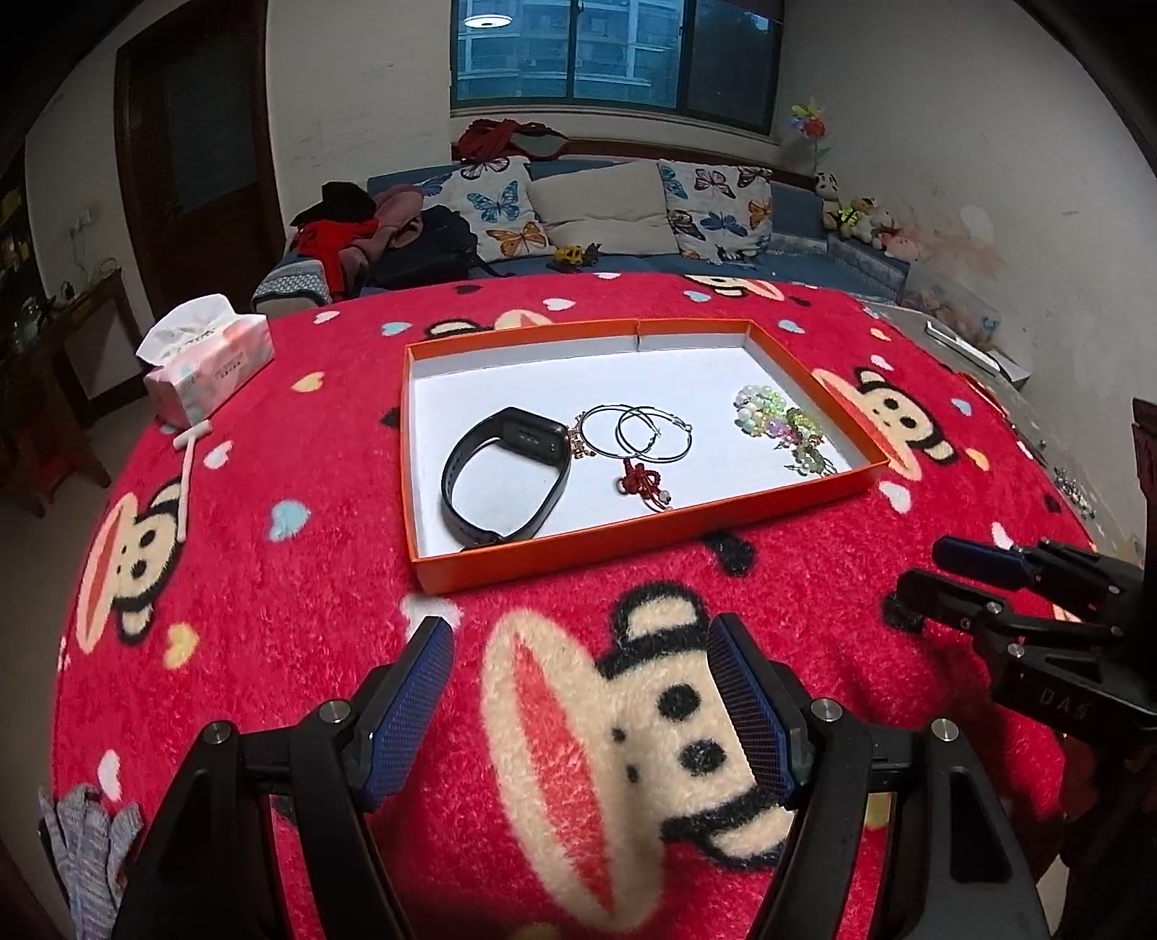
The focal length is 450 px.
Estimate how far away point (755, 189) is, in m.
1.579
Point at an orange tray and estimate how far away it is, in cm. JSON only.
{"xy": [651, 539], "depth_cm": 21.9}
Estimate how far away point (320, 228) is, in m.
1.018
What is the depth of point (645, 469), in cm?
26.5
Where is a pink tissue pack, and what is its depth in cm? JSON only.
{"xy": [210, 359], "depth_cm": 27.2}
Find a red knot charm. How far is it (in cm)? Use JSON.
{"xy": [644, 486], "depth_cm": 25.4}
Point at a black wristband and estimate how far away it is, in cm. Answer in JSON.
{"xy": [503, 474], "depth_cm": 25.4}
